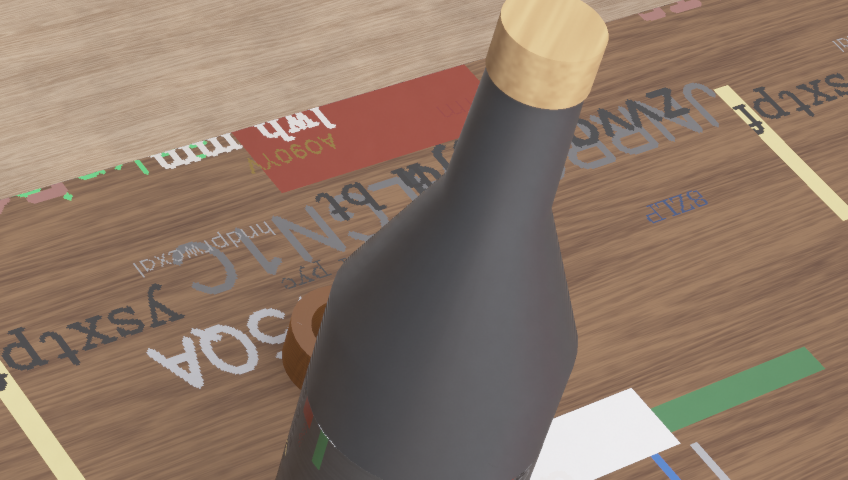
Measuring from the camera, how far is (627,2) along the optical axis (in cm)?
256.2

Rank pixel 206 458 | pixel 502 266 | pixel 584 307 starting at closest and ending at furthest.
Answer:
pixel 502 266
pixel 206 458
pixel 584 307

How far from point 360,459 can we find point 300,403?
0.118 feet

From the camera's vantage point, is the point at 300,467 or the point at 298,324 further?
the point at 298,324

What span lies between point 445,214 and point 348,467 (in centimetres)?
9.1

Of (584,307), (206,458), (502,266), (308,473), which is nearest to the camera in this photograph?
(502,266)

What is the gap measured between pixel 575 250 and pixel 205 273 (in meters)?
0.161

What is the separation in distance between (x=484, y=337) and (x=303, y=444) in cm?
8.3

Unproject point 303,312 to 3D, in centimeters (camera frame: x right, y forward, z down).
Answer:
(-4.6, 101.1, 2.8)

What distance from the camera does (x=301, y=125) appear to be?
3.667ft

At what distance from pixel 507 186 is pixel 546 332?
0.055m

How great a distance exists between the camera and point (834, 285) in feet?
3.682

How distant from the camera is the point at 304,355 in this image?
39.26 inches

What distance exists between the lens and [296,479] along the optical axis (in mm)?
812

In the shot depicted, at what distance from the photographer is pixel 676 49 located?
1.216 m

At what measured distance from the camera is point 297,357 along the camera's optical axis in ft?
3.286

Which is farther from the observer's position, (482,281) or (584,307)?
(584,307)

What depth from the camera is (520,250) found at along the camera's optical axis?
2.439 ft

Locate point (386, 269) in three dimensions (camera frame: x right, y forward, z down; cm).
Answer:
(-1.1, 75.9, 0.8)

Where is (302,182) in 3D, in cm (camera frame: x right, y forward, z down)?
(-5.0, 109.2, -2.4)

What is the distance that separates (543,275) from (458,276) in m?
0.026

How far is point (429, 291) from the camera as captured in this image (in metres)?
0.748

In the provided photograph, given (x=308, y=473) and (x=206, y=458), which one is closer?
(x=308, y=473)
